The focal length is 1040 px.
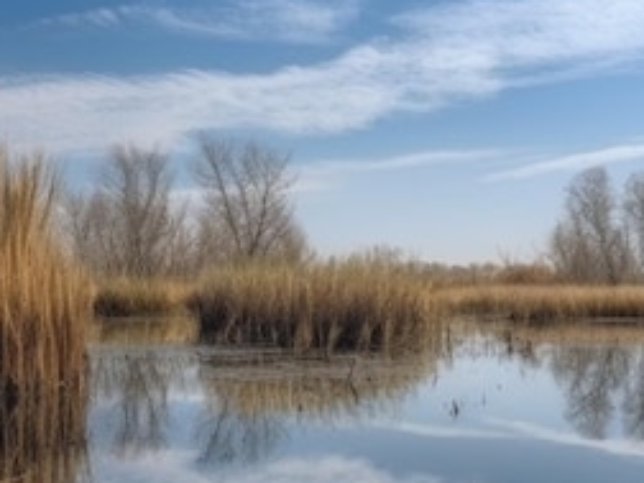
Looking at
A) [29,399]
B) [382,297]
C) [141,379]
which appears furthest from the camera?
[382,297]

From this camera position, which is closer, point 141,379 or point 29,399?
point 29,399

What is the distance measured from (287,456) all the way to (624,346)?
36.3ft

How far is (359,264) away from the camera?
1579cm

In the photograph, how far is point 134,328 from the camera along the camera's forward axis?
2193 centimetres

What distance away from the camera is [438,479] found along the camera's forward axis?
18.0 feet

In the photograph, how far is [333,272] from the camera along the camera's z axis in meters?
15.4

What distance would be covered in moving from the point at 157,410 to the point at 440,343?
840cm

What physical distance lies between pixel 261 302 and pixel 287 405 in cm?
785

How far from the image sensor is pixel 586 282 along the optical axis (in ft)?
129

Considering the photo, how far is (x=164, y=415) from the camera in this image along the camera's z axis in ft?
26.2

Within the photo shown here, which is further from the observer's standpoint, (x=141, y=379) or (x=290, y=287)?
(x=290, y=287)

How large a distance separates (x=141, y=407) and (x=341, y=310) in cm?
668

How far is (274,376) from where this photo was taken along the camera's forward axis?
1068cm

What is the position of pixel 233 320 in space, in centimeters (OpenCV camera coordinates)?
(-144, 132, 1702)

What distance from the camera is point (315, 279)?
15.4 m

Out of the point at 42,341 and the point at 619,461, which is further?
the point at 42,341

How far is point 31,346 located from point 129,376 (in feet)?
8.30

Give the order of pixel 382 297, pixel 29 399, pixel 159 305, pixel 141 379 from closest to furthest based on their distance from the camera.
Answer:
pixel 29 399 → pixel 141 379 → pixel 382 297 → pixel 159 305

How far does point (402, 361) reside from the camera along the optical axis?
1294 cm

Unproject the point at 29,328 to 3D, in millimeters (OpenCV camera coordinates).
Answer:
(-2431, 733, 8663)

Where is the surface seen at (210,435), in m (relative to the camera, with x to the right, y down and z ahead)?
(-0.76, 1.33, 6.99)

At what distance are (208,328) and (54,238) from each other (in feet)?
29.5
